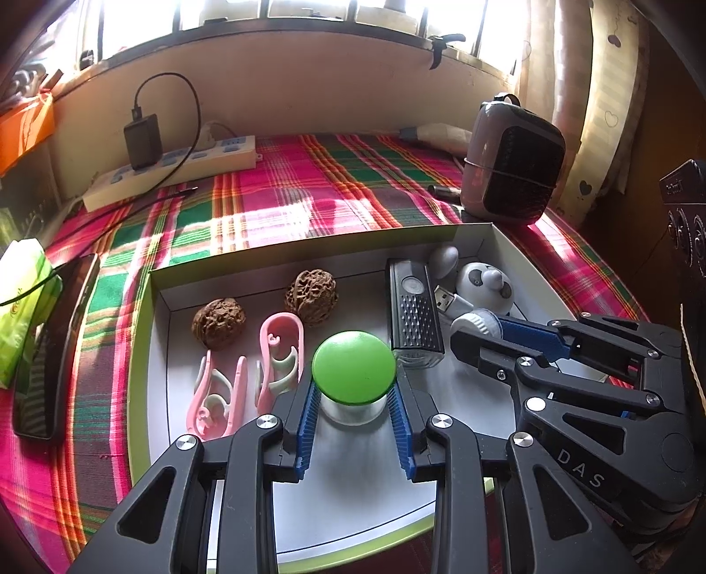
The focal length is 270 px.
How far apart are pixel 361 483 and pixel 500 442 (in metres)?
0.064

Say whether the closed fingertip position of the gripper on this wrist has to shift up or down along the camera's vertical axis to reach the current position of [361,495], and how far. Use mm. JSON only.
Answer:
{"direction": "down", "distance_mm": 50}

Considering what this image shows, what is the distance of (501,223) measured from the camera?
0.860ft

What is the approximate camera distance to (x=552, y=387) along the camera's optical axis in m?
0.079

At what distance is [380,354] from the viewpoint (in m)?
0.110

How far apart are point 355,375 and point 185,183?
30.2 cm

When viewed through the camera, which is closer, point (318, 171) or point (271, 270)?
point (271, 270)

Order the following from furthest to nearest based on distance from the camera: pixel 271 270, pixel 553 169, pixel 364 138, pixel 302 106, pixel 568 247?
pixel 364 138 → pixel 302 106 → pixel 568 247 → pixel 553 169 → pixel 271 270

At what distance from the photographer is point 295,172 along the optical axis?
28.6 cm

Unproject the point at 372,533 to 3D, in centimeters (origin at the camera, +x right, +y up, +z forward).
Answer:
(0.8, -9.8, 8.3)

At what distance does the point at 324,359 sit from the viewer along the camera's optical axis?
10.6 centimetres

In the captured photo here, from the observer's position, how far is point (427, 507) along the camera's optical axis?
0.092m

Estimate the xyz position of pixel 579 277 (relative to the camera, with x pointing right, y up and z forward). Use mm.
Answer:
(259, 25, 230)

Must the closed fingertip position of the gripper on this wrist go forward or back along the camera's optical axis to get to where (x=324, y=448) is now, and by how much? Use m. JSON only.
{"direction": "back", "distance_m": 0.022}

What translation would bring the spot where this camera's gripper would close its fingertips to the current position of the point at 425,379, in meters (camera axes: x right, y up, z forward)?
(0.039, -0.008, 0.006)

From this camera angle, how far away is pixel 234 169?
0.906 feet

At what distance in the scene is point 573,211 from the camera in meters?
0.629

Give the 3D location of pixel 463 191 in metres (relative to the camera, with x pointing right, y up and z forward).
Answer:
(0.114, 0.112, 0.250)

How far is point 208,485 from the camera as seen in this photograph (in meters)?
0.060

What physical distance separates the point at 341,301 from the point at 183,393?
0.343ft

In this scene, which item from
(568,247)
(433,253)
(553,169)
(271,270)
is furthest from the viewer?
(568,247)

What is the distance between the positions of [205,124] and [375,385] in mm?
379

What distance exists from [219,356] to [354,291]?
0.089 m

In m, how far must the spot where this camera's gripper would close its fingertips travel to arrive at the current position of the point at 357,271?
0.069

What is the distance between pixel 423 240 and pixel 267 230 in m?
0.120

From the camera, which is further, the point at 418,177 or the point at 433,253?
the point at 418,177

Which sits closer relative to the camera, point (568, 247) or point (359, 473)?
point (359, 473)
